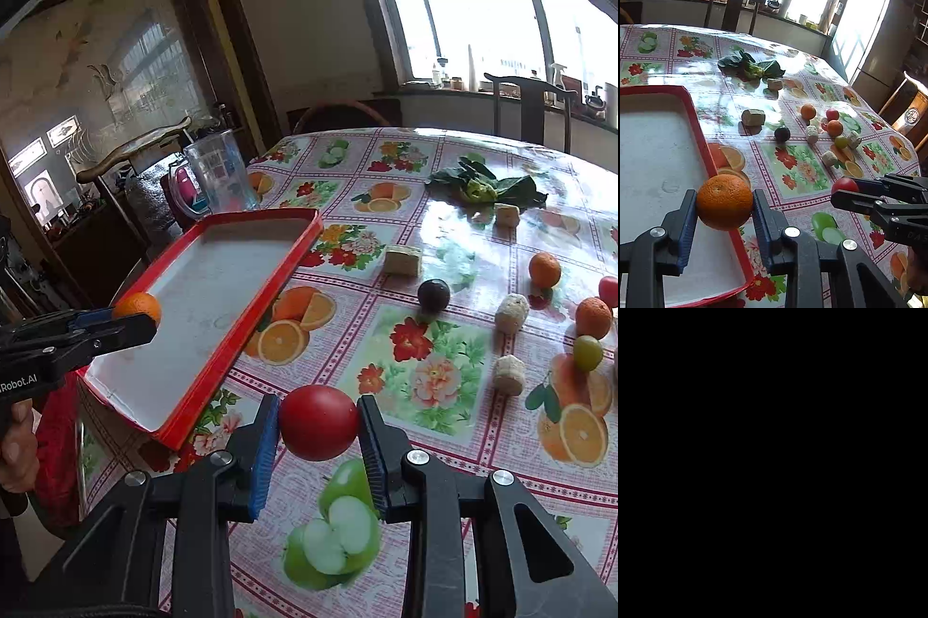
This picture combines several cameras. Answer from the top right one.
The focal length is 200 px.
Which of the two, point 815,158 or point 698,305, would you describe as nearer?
point 698,305

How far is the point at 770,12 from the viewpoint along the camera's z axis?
1.429 m

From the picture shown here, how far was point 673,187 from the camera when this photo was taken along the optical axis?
0.194m

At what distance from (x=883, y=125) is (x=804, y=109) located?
313mm

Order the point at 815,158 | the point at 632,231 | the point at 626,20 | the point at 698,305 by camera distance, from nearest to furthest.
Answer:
the point at 698,305 < the point at 632,231 < the point at 815,158 < the point at 626,20

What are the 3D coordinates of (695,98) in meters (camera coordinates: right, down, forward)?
(-0.138, -0.101, 0.321)

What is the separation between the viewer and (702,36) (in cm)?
44.4

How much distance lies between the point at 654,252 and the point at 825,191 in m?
0.262

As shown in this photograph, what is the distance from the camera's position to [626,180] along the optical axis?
17.1 centimetres

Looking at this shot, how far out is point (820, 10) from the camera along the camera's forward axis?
62.70 inches

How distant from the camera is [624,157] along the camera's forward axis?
18.5 centimetres

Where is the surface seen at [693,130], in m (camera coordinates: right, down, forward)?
(-0.108, -0.032, 0.250)

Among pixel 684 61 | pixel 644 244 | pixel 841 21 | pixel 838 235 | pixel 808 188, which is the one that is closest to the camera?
pixel 644 244

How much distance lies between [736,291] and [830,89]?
0.591 m

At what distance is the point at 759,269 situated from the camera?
0.176m

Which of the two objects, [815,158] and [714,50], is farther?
[714,50]

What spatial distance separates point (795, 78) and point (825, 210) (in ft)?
1.305

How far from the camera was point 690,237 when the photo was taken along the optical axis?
8.3cm

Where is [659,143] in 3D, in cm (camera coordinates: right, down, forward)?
(-14.8, -1.3, 22.3)

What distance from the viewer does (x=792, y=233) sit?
84 mm

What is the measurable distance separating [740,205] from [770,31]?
1810mm

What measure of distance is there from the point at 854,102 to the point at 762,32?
1.312 m
